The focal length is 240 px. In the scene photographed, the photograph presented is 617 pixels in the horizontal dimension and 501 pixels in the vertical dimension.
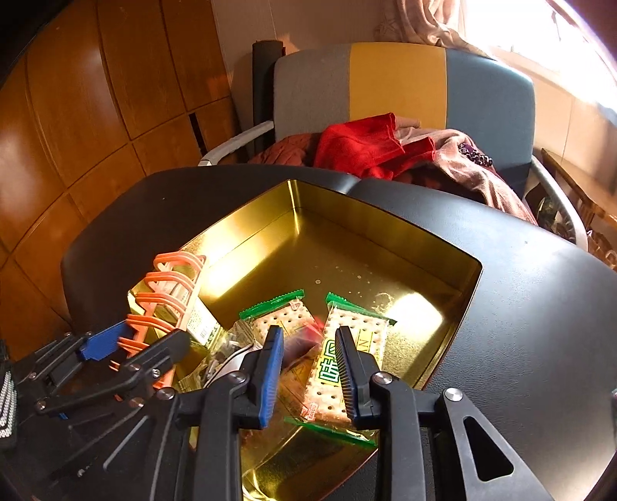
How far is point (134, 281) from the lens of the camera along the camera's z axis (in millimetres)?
316

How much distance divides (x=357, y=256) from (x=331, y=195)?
8.5 cm

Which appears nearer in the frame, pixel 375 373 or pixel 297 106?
pixel 375 373

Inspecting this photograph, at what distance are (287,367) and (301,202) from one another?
25.1 centimetres

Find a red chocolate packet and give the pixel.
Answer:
[303, 341]

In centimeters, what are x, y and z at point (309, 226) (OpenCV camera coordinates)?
(0.4, -6.1, 32.6)

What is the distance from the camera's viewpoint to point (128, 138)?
73.0 cm

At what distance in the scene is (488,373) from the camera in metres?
0.161

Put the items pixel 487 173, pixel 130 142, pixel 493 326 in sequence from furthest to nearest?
pixel 130 142, pixel 487 173, pixel 493 326

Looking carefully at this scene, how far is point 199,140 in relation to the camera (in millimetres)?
1112

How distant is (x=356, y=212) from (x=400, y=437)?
10.24 inches

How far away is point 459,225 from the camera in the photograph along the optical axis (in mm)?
300

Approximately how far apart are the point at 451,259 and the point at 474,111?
0.776 meters

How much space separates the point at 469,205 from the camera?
330 mm

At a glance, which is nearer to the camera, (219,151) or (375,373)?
(375,373)

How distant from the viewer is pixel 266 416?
0.218 feet

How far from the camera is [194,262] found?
170 mm

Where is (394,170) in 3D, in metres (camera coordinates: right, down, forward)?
(0.218, -0.252, 0.529)
